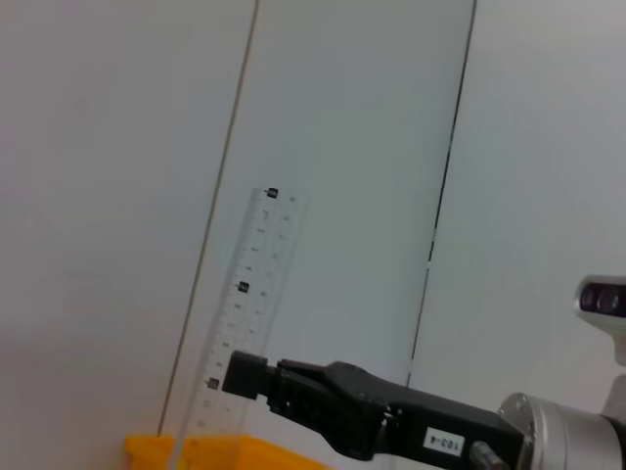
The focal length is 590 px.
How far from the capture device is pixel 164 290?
49.4 centimetres

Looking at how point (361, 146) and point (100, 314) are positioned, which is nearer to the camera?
point (100, 314)

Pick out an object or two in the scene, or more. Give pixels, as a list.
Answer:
- clear ruler [246, 304]

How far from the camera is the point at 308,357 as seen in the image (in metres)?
0.647

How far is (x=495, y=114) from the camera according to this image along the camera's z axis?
0.832 metres

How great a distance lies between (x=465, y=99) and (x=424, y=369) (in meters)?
0.390

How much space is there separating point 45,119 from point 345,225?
0.357 meters

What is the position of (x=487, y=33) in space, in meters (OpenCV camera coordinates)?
(0.262, -0.295, 0.870)

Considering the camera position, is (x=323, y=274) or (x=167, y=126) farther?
(x=323, y=274)

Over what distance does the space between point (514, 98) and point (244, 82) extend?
44.1 centimetres

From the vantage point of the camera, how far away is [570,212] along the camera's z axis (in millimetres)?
743

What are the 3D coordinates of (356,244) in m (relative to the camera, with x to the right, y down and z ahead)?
(0.059, 0.008, 0.701)

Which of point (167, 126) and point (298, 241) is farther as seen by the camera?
point (298, 241)

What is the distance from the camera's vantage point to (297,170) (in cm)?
61.1

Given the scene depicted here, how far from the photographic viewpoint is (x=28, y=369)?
413 millimetres

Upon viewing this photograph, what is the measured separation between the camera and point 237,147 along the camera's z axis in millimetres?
545

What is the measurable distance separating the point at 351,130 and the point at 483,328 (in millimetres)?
313

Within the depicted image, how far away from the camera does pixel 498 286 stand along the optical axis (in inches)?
30.49
